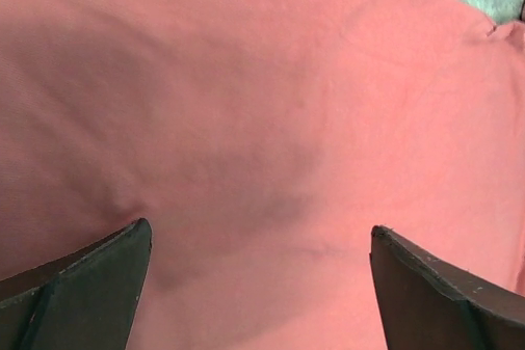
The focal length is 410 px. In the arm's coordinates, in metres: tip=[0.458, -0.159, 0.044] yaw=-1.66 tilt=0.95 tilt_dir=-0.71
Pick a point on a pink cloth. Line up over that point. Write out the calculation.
Pink cloth: at (267, 95)
Spot straight below the gripper: (215, 217)
Offset right in the image ≈ 0.026 m
Offset up in the image ≈ 0.051 m
Image right, in the arm's axes = (cos(yaw), sin(yaw)) = (cos(-1.66), sin(-1.66)) = (-0.089, -0.996)
Image up, in the arm's axes = (-sin(yaw), cos(yaw)) = (0.996, -0.089)
Move = offset right * image right + offset up * image up = 0.026 * (-0.089, -0.996) + 0.051 * (0.996, -0.089) = (0.048, -0.030) m
New position = tip + move = (0.458, -0.159) + (0.048, -0.030) = (0.506, -0.189) m
Length of the move = sqrt(0.048^2 + (-0.030)^2) = 0.057 m
Lined up already (within 0.02 m)? 0.057 >= 0.02, so no
